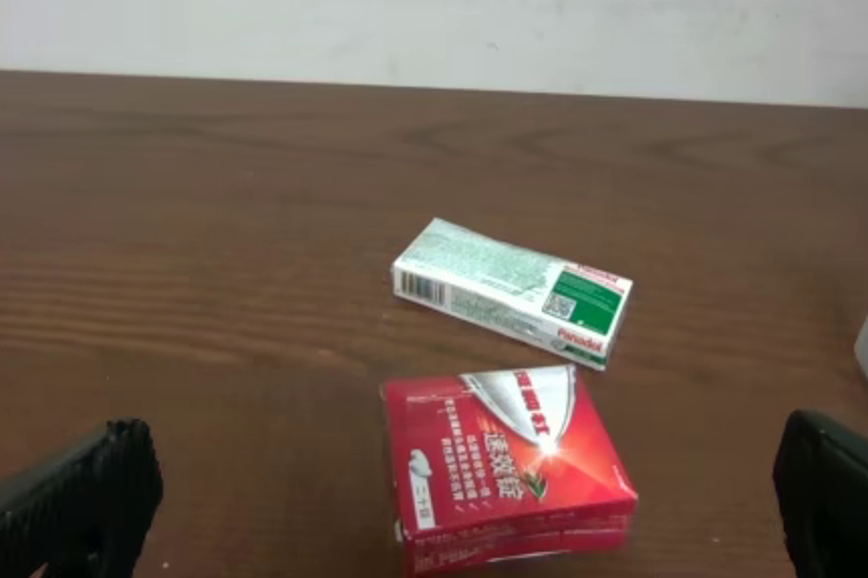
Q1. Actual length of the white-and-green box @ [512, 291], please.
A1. 117 mm

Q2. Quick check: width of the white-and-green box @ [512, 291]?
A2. 47 mm

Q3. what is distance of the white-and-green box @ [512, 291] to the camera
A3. 333 mm

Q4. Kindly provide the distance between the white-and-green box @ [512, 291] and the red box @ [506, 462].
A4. 107 mm

